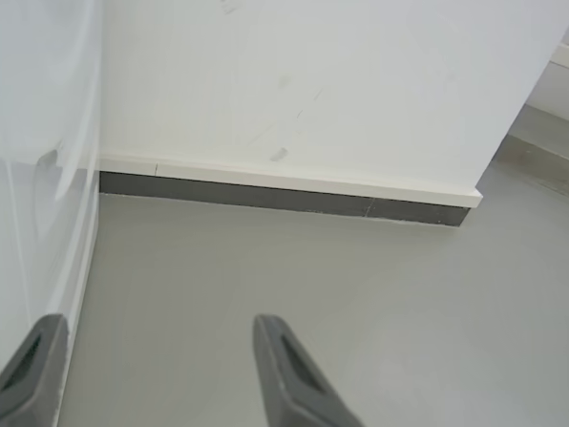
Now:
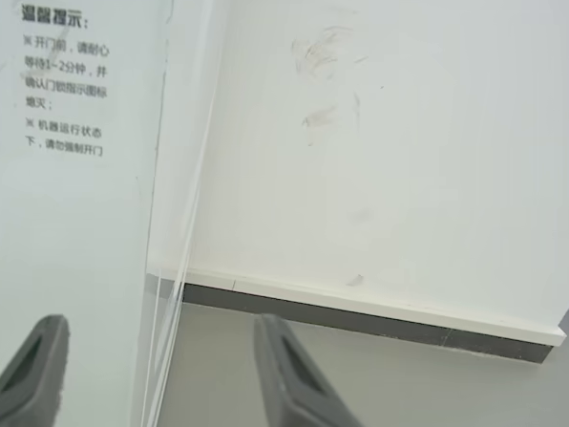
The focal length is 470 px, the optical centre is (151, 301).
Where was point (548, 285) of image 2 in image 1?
[465, 145]
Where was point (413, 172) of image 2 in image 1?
[331, 26]
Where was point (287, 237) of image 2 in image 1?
[205, 110]
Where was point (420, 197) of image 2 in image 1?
[338, 54]
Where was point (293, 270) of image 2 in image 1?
[214, 148]
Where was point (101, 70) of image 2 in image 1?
out of view
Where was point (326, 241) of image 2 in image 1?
[246, 112]
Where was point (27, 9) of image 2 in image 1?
out of view
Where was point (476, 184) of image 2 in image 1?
[395, 37]
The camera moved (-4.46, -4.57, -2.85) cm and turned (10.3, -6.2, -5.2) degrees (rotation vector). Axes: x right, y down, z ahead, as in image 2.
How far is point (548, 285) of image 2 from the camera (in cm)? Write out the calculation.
Same point in image 1: (465, 145)
Lens distortion: too large to triangulate
Depth ~ 77.1 cm
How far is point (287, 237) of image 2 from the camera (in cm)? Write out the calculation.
Same point in image 1: (205, 110)
Lens distortion: small
Without the rotation = (205, 110) rotated by (-10.3, 6.2, 5.2) degrees = (266, 208)
Disparity in y = 208 - 237 = -29 px
Pixels from centre = 208 - 301 = -93 px
Depth = (focal length * move down - pixels from centre * move ahead) / disparity = (470 * (-4.57) - (-93) * (-2.85)) / (-29) = (-2147.9 - 265.05) / (-29) = -2412.95 / (-29) = 83.2 cm
